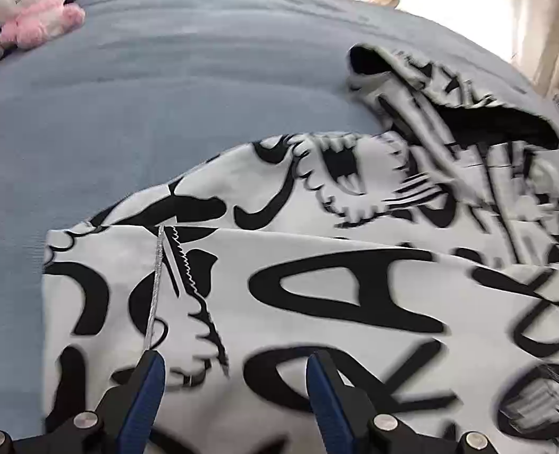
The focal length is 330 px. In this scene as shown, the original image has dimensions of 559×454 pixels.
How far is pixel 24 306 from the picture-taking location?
137mm

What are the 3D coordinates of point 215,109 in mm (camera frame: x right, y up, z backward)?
(-54, 108, -277)

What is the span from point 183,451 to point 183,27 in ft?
1.69

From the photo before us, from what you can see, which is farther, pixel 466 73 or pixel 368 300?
pixel 466 73

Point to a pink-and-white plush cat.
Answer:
(27,9)

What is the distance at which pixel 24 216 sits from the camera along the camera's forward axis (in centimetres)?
17.7

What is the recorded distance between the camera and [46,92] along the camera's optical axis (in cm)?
28.1

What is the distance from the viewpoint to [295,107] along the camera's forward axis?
0.975ft

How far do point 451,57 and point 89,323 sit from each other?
0.77 m

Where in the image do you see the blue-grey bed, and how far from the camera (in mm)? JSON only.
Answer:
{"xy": [75, 130], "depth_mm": 239}

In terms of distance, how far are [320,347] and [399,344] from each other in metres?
0.04

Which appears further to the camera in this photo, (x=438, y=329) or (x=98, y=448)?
(x=438, y=329)

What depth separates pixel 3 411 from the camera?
9.5 cm

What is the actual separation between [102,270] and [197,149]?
0.12 meters

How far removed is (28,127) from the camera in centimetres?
24.0

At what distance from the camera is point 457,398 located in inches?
5.23

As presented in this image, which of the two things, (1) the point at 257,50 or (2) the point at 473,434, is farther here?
(1) the point at 257,50

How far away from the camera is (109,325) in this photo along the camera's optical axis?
0.13 meters

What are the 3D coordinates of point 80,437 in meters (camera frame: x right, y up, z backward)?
(-0.048, -0.050, -0.056)
